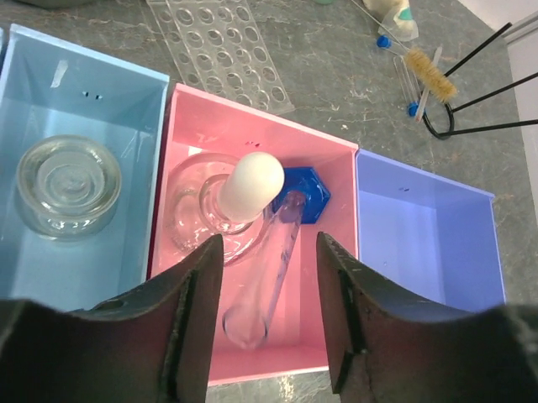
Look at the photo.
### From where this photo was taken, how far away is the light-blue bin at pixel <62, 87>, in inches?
It's 7.7 in away.

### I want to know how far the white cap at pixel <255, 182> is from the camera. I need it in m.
Its depth is about 0.165 m.

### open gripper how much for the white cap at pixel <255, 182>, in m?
I'd put it at 0.025 m.

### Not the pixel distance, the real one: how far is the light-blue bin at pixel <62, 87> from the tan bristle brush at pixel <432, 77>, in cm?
They're about 43.7 cm apart.

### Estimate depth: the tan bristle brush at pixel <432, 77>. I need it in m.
The tan bristle brush at pixel <432, 77> sits about 0.446 m away.

